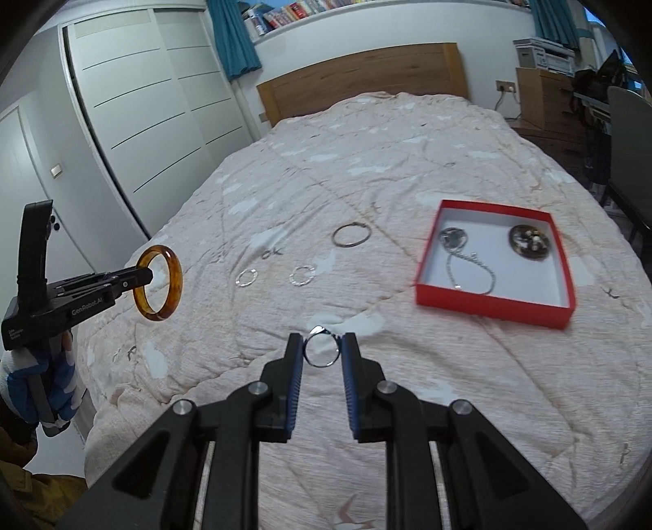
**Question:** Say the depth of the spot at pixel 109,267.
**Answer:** 50.2 in

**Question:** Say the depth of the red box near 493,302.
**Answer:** 8.7 in

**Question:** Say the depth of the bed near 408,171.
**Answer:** 22.5 in

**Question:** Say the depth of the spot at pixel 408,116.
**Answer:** 38.6 in

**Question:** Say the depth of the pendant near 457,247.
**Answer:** 13.4 in

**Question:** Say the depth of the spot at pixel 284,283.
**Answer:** 15.4 in

